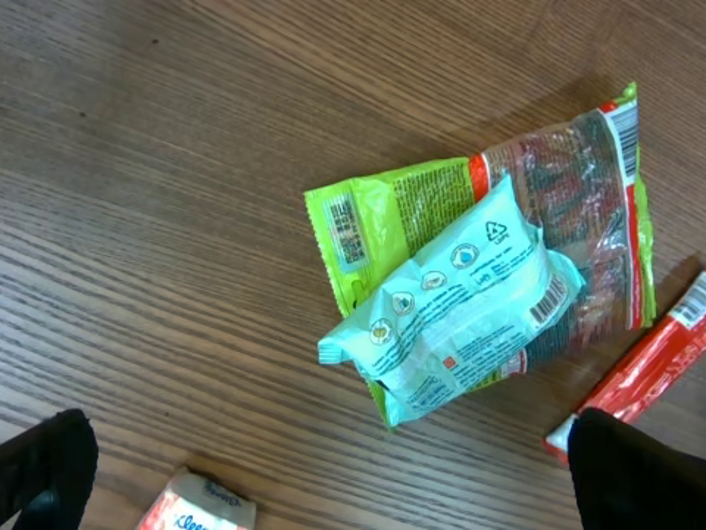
Question: To tow the barcode at <705, 293> further from the centre of the photo, which side of it should the rope be tied to, right or left?
Answer: right

Question: Putting the green packet at <378, 214> and the barcode at <705, 293> in a lunchbox without changing their sideways order in the image, on which side does the barcode at <705, 293> end up: right or left?
Answer: right

